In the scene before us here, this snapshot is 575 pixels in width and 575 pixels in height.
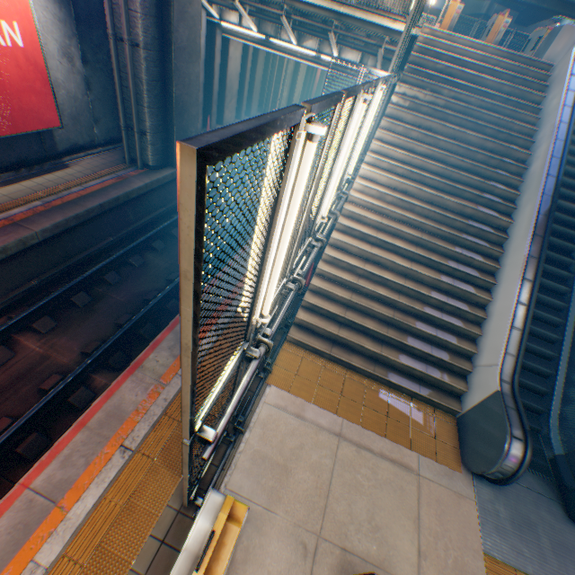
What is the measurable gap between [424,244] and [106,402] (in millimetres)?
7457

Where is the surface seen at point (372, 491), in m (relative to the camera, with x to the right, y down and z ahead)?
(1.40, 3.37, 4.74)

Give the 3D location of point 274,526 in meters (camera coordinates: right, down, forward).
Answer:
(-0.19, 3.42, 4.12)

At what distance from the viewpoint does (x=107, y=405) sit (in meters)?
4.79

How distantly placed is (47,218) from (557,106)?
13652mm

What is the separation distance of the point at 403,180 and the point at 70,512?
898cm

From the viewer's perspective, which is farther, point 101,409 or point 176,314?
point 176,314

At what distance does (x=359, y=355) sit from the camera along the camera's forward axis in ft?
21.2

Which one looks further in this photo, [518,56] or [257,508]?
[518,56]

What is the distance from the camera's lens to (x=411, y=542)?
436cm

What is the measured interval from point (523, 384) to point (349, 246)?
505 centimetres

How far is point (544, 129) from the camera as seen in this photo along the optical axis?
24.6 feet

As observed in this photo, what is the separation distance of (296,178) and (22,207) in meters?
9.38

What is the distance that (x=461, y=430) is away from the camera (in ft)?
19.0

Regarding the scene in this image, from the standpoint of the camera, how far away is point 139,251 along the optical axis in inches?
373

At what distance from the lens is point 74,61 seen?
9.12 m

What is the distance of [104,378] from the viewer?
20.6ft

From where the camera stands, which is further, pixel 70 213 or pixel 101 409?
pixel 70 213

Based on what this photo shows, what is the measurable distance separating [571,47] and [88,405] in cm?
1497

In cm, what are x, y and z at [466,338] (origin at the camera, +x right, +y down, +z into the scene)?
(411, 116, 659)

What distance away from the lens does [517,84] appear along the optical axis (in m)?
8.46

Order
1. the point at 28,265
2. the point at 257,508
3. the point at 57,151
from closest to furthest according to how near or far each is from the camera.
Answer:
1. the point at 257,508
2. the point at 28,265
3. the point at 57,151

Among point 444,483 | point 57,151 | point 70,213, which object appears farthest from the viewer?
point 57,151
